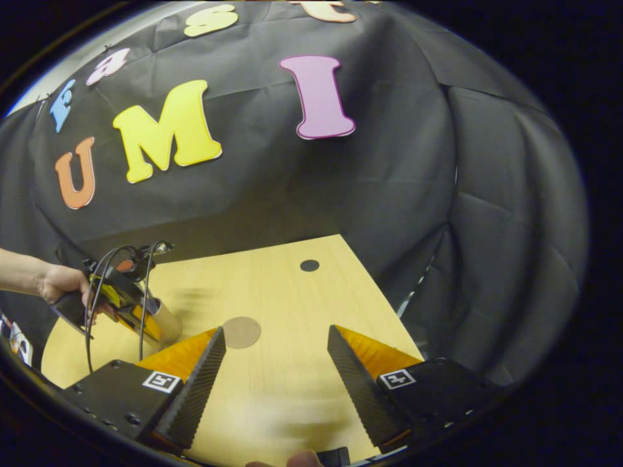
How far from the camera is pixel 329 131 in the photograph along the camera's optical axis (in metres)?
0.534

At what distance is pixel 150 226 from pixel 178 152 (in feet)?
1.081

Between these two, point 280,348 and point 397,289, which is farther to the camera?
point 397,289

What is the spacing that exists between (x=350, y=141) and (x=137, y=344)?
89.3 cm

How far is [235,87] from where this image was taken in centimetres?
44.5

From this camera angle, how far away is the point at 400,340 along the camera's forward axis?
36.0 cm

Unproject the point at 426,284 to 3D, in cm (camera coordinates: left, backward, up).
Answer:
(-56.7, -88.2, -26.9)

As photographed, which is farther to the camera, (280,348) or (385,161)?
(385,161)

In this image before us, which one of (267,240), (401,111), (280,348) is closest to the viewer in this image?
(280,348)

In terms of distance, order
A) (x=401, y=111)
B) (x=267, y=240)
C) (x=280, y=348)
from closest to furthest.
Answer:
(x=280, y=348)
(x=401, y=111)
(x=267, y=240)

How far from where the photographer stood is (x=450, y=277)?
74.2 cm

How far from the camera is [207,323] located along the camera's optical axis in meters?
0.431

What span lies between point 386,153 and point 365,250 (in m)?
0.407

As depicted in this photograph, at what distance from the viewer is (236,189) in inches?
23.60

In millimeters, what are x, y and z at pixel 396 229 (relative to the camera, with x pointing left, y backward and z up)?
(-316, -732, 19)

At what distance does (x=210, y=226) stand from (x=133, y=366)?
2.163ft

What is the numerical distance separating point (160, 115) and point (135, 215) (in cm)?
42.1

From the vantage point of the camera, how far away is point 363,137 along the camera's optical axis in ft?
1.861

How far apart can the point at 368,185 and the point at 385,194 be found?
0.071 meters

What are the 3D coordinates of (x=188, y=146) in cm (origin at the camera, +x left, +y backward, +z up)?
(36.4, -50.7, 31.3)

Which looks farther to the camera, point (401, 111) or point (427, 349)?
point (427, 349)

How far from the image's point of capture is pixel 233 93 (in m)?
0.454

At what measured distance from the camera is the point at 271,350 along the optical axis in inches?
14.49
